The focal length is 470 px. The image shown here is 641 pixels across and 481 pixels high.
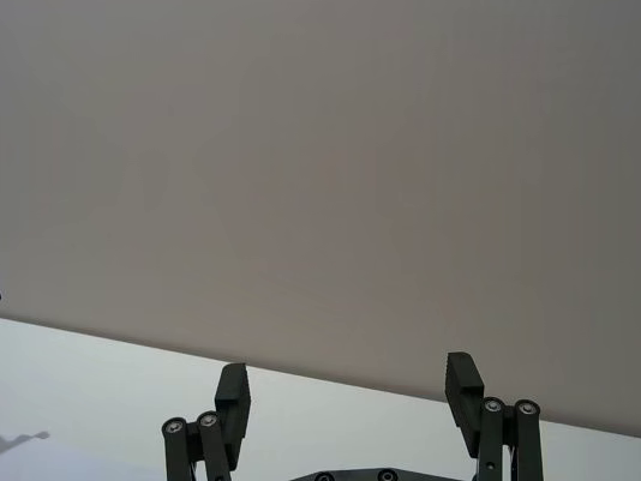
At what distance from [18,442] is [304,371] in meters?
0.25

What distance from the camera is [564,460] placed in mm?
365

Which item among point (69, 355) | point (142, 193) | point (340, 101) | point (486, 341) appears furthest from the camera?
point (69, 355)

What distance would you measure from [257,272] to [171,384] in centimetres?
13.6

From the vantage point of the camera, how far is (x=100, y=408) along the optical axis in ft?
1.38

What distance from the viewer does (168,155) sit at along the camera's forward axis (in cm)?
41.1

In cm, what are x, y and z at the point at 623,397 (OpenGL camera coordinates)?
(25.0, -13.0, -37.6)

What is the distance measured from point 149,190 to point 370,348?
0.25m

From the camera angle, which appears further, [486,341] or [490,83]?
[486,341]

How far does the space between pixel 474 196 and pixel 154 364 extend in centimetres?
34.4

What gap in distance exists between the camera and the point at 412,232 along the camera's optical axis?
0.37 m

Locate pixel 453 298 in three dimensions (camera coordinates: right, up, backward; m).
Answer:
(0.110, -0.048, -0.387)

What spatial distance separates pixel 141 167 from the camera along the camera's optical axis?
42.5cm

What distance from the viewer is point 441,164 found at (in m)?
0.35

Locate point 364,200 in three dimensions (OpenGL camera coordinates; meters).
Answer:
(0.035, 0.031, -0.375)

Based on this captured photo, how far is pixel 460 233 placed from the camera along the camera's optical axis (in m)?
0.36

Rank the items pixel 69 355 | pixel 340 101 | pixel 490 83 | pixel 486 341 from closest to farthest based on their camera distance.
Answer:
1. pixel 490 83
2. pixel 340 101
3. pixel 486 341
4. pixel 69 355

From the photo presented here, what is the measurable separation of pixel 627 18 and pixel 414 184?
164 millimetres

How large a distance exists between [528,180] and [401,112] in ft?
0.34

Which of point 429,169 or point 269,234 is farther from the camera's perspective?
point 269,234

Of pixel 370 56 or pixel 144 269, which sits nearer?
pixel 370 56

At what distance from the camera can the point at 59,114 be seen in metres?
0.43

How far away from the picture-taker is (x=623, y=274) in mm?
337
